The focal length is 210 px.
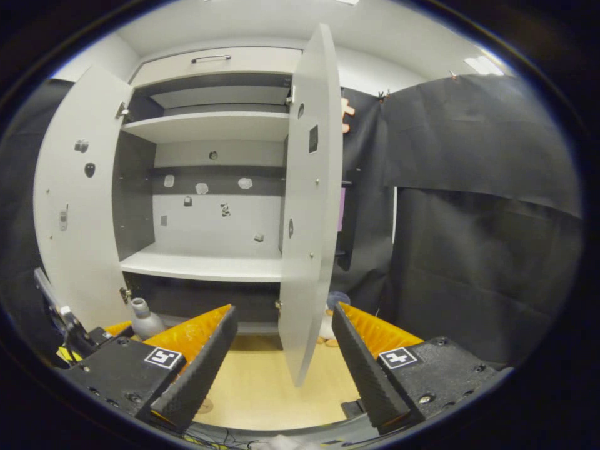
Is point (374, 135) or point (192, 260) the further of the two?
point (374, 135)

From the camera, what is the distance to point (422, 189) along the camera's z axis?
0.860m

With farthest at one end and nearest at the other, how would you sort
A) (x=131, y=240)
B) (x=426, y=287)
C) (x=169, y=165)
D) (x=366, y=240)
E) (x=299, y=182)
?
1. (x=366, y=240)
2. (x=426, y=287)
3. (x=169, y=165)
4. (x=131, y=240)
5. (x=299, y=182)

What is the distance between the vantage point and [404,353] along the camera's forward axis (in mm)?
67

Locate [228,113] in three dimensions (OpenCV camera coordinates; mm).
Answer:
(-165, -309, 392)

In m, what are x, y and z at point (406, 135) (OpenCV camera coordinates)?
(0.598, -0.557, 0.887)

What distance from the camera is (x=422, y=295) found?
84.4 centimetres

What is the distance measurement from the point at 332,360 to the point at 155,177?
0.954m

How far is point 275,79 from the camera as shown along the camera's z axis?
419 mm

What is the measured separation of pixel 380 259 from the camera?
115.5 cm

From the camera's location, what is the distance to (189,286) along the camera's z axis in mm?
688

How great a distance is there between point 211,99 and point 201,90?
0.088m

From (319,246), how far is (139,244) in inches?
24.35

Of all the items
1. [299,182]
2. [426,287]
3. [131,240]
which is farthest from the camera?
[426,287]

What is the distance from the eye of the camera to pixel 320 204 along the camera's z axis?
0.722ft

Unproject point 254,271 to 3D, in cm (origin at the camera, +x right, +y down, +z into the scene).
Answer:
(-12.0, 13.9, 50.5)

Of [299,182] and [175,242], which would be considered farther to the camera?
[175,242]

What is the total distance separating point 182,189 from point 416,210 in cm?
106.5

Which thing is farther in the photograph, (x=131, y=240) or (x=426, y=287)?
(x=426, y=287)

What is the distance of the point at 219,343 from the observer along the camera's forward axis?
3.77 inches

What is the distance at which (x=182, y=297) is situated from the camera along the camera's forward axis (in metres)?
0.612

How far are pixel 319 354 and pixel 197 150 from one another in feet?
2.965

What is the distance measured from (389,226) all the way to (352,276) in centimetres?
40.7
